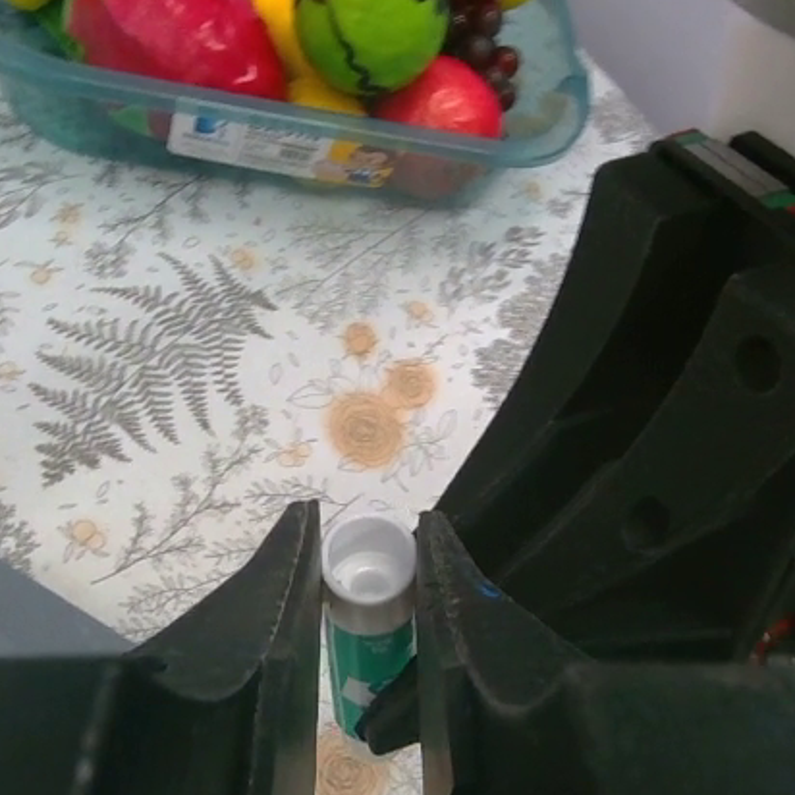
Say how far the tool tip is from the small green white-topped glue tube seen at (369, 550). Roughly 0.8 cm
